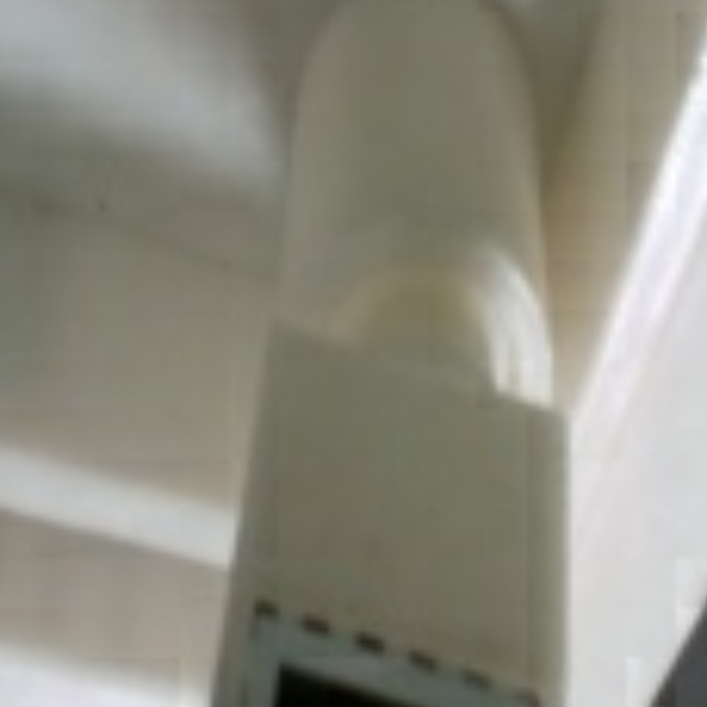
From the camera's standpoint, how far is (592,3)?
126 millimetres

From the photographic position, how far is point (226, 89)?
0.436ft

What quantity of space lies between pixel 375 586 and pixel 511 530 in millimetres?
14

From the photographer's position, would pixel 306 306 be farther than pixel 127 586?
No

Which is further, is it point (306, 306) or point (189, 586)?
point (189, 586)

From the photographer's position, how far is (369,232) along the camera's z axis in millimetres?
109

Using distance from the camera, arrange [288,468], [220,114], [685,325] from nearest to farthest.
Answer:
[288,468]
[685,325]
[220,114]

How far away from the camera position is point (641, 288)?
111mm

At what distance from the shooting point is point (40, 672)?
0.465 feet

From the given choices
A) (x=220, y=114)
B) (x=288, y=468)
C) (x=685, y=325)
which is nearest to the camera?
(x=288, y=468)

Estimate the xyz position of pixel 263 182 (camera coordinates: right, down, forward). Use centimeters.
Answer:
(-1.3, -1.3, 13.9)

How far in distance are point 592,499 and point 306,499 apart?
5.1 centimetres

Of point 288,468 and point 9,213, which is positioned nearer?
point 288,468

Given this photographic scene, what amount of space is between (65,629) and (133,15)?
5.1 cm

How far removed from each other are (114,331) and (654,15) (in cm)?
7.4

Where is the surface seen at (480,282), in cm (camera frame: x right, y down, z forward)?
(1.4, -0.4, 10.7)

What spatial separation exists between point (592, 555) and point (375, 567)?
0.05 metres

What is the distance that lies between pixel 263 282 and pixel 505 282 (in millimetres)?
48

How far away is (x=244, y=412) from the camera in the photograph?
136 millimetres

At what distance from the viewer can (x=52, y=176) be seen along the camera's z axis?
13.9cm

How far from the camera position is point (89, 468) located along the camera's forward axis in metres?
0.13

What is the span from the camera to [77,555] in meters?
0.14

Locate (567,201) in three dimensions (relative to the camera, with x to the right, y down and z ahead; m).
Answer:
(0.028, -0.011, 0.130)
